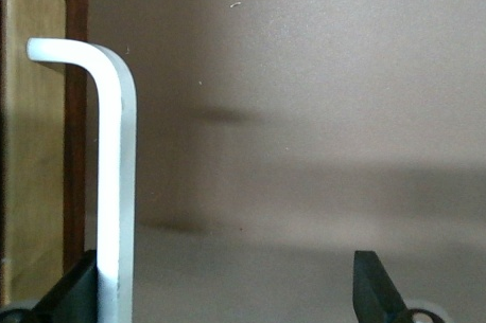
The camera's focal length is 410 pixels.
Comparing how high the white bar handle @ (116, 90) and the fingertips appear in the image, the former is higher.
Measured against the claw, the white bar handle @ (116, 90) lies left.
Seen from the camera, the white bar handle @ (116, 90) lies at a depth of 130 mm.
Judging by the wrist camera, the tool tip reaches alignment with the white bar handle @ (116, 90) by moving up.
